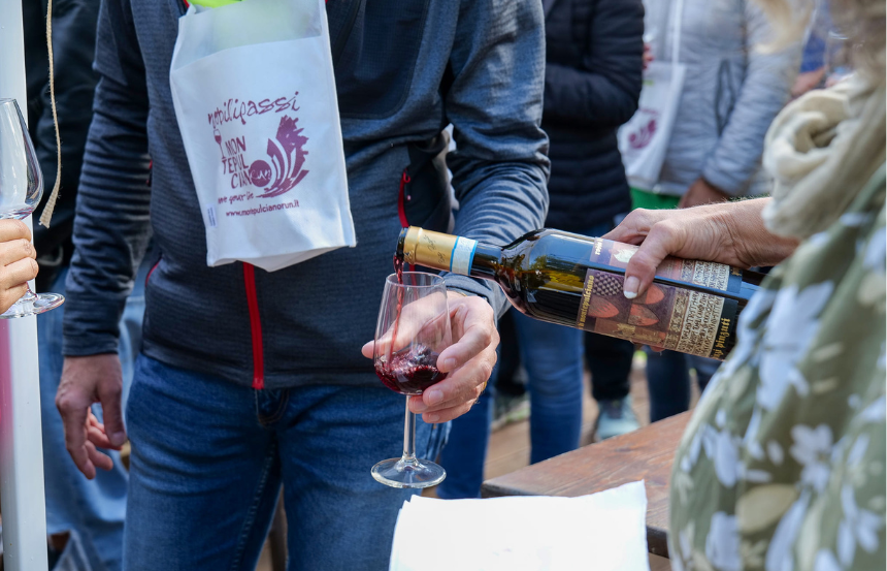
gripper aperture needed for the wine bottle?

Around 7.0 cm.

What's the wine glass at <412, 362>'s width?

Around 5.8 cm.

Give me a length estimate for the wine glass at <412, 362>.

Around 17.3 cm.

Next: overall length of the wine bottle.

Around 27.1 cm.

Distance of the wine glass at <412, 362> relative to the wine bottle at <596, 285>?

Around 16.0 cm.

